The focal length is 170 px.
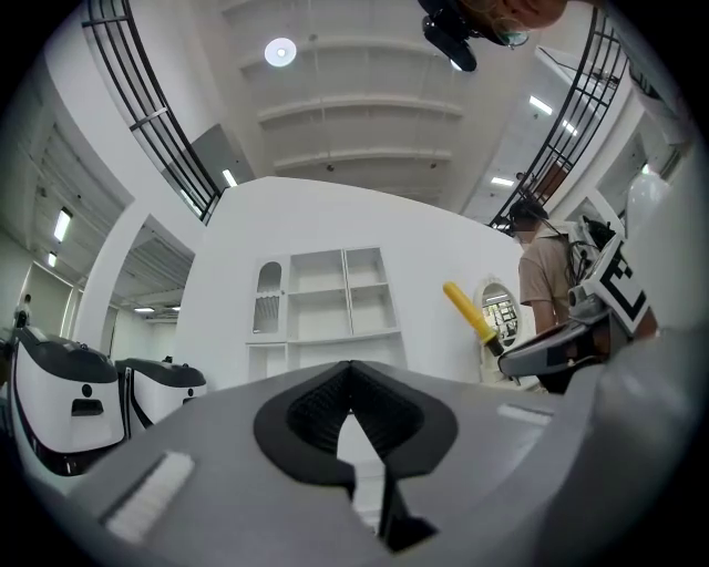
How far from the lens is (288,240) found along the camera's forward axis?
5.133 feet

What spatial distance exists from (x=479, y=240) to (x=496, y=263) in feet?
1.025

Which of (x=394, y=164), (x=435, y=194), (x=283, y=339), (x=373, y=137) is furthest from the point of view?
(x=435, y=194)

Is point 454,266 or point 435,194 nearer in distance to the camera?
point 454,266

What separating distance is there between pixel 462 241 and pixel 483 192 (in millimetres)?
5252

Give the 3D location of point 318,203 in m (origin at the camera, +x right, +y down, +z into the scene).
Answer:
(-0.369, -0.899, 1.796)

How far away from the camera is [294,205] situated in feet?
5.906

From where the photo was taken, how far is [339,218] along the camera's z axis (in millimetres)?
1671

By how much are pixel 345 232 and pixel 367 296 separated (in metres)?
0.709

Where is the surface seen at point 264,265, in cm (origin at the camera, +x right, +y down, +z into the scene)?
(-64.7, -12.1, 116.7)

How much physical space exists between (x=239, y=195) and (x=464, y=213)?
6.770 metres

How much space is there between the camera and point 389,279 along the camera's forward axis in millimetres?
1099

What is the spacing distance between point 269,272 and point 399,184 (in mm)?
5368

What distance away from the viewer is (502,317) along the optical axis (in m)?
1.173

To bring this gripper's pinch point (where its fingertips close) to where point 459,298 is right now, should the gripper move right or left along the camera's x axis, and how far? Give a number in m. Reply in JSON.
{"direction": "right", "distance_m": 0.130}

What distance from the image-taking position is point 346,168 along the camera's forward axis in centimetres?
439.5

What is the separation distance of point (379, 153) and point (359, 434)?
18.548 ft

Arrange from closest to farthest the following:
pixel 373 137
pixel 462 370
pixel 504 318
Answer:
1. pixel 462 370
2. pixel 504 318
3. pixel 373 137

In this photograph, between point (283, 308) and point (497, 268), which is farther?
point (497, 268)

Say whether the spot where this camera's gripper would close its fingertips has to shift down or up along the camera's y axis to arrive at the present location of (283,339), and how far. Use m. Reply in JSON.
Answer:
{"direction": "down", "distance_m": 0.296}

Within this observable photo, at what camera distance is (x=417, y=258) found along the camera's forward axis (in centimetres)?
145.2

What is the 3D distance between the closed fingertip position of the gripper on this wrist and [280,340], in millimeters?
971

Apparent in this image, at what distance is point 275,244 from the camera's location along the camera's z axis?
1552mm

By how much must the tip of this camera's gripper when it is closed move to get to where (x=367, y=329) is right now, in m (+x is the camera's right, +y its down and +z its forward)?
(0.114, 0.303, 1.089)

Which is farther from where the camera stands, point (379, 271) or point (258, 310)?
point (379, 271)

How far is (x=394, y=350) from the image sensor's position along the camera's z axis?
1119mm

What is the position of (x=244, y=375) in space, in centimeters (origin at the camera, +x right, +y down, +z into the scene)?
(-81.8, 73.1, 105.6)
